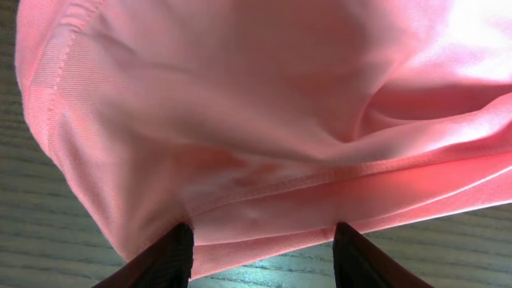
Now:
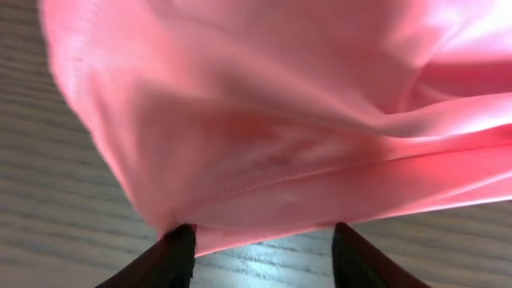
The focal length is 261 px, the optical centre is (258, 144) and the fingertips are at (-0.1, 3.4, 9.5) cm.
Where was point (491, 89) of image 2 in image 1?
[439, 112]
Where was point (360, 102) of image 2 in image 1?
[317, 133]
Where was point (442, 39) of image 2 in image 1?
[388, 70]
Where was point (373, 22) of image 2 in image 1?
[325, 56]
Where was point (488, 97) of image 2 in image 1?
[437, 120]
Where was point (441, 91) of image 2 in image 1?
[391, 117]
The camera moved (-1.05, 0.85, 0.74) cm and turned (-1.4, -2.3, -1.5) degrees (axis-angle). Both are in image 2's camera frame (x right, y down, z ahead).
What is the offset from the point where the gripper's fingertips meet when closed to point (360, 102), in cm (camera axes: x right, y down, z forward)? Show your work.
In image 1: (317, 133)
Lens distortion: small
Corrected for the turn = (317, 133) rotated by (1.4, 2.3, 1.5) degrees = (329, 128)
Shift in x = 329 - 360 = -31 px
Pixels from centre = 329 - 258 = 71 px
Depth = (focal length × move right - pixels from centre × move ahead) / shift = (261 × (-1.05) - 71 × 0.74) / (-31) = (-274.05 - 52.54) / (-31) = -326.59 / (-31) = 10.5 cm
Right of the camera = (x - centre x) × depth / focal length = (360 - 258) × 10.5 / 261 = 4.1 cm
Down from the camera = (y - centre y) × depth / focal length = (102 - 144) × 10.5 / 261 = -1.7 cm
From the fingertips = (right, down, depth) - fingertips = (4.1, -1.7, 10.5) - (-0.1, 3.4, 9.5) = (4.2, -5.1, 1.0) cm
Would closing now pinch that exact spot? no
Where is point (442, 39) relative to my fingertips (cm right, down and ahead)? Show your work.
In image 1: (388, 70)
Lens distortion: small
Corrected for the turn = (388, 70) rotated by (1.4, 2.3, 1.5) degrees = (404, 65)
Shift in x = 404 - 442 = -38 px
Pixels from centre = 404 - 258 = 146 px
Depth = (focal length × move right - pixels from centre × move ahead) / shift = (261 × (-1.05) - 146 × 0.74) / (-38) = (-274.05 - 108.04) / (-38) = -382.09 / (-38) = 10.1 cm
Right of the camera = (x - centre x) × depth / focal length = (442 - 258) × 10.1 / 261 = 7.1 cm
Down from the camera = (y - centre y) × depth / focal length = (39 - 144) × 10.1 / 261 = -4.1 cm
From the fingertips = (right, down, depth) - fingertips = (7.1, -4.1, 10.1) - (-0.1, 3.4, 9.5) = (7.2, -7.5, 0.6) cm
Would closing now pinch that exact spot? no
